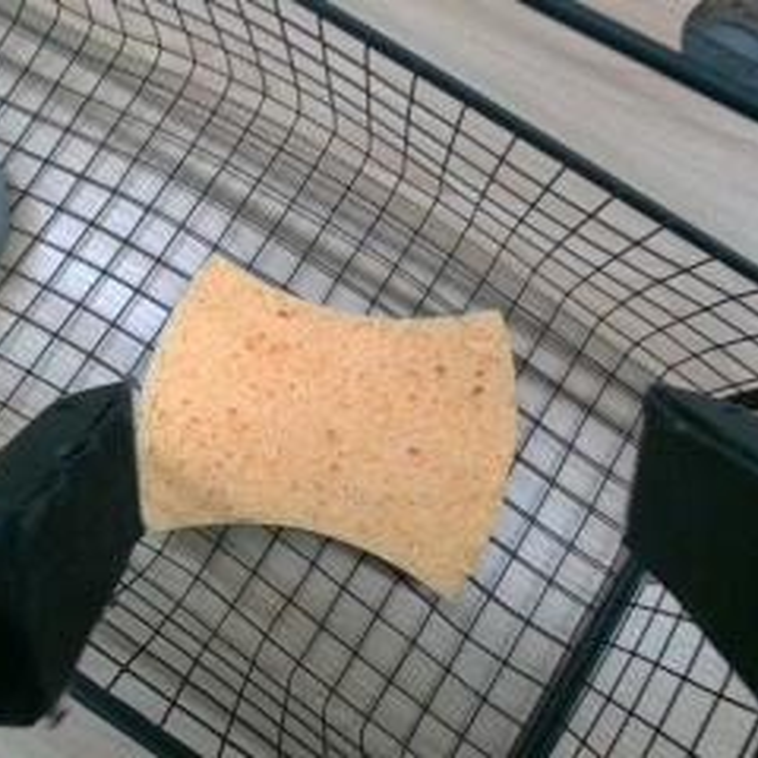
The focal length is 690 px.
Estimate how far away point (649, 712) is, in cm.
19.7
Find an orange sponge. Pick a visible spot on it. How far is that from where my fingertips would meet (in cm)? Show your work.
Where the fingertips would meet: pixel (378, 418), depth ≈ 11.2 cm
Orange sponge: pixel (336, 415), depth ≈ 18.3 cm
Forward = object depth - fingertip depth = 18.3 - 11.2 = 7.1 cm
Right of the fingertips ≈ -0.6 cm
Down from the fingertips ≈ 0.3 cm
Distance = √(forward² + right² + down²) = √(7.1² + (-0.6)² + 0.3²) = 7.1 cm
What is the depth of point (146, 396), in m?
0.184
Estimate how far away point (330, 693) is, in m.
0.197
